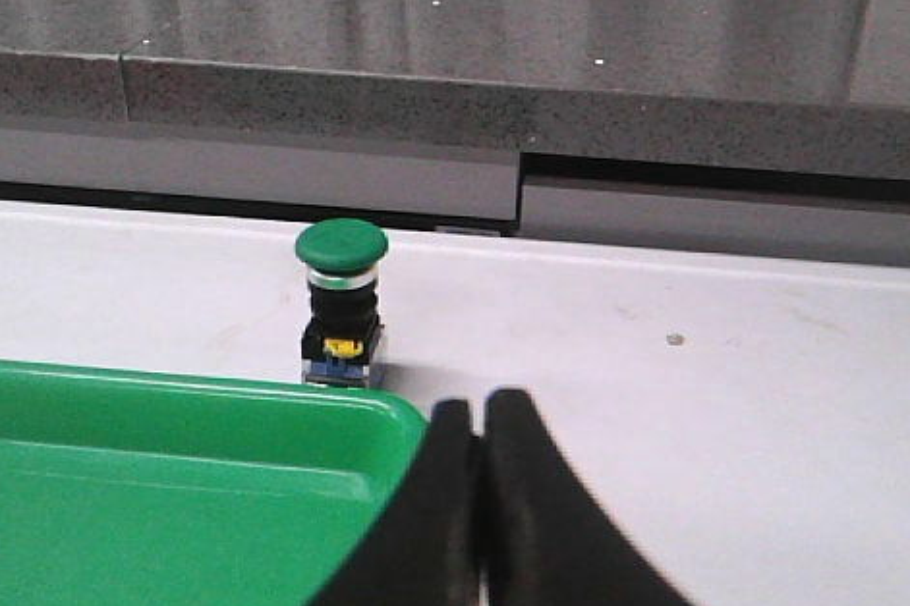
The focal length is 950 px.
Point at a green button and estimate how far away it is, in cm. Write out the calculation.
Position in the image: (339, 247)
Edges: (296, 246), (387, 246)
Apparent size = 387 - 296 = 91 px
Physical size: about 3.7 cm
Depth = focal length * physical size / apparent size = 950 * 3.7 / 91 = 38.6 cm
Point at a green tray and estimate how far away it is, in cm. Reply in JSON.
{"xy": [78, 527], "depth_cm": 34.7}
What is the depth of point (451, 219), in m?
0.571
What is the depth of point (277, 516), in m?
0.355
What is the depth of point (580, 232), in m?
0.563
